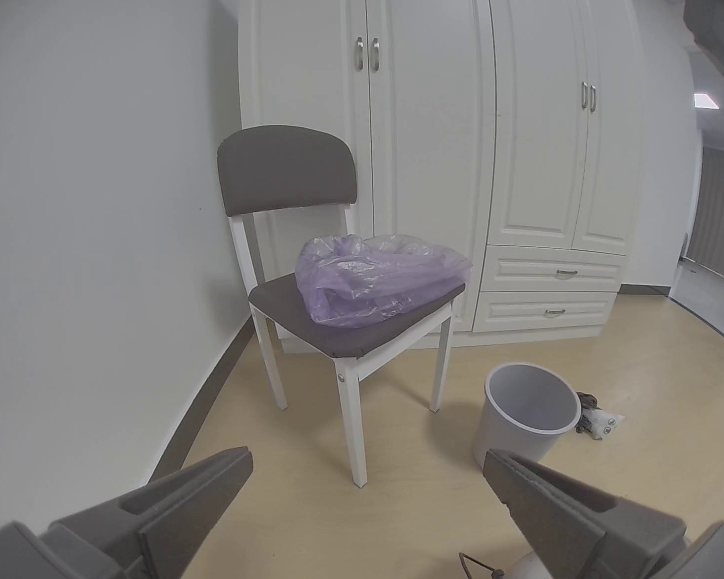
Which one is more in the foreground, the spot at <345, 420> or the spot at <265, 216>? the spot at <345, 420>
closer to camera: the spot at <277, 219> or the spot at <516, 429>? the spot at <516, 429>
In this picture, how far from the camera is the spot at <506, 186>? A rough figure will do. approx. 785 mm
At what distance from the camera does the spot at <263, 406> appear? A rough figure will do. approx. 774 mm
